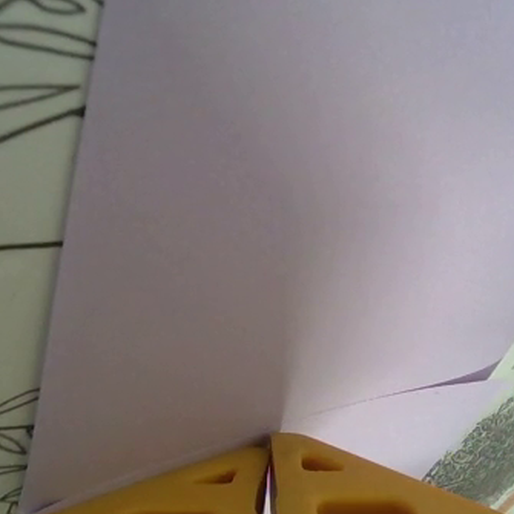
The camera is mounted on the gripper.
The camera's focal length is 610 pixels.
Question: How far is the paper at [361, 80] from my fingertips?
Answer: 62mm

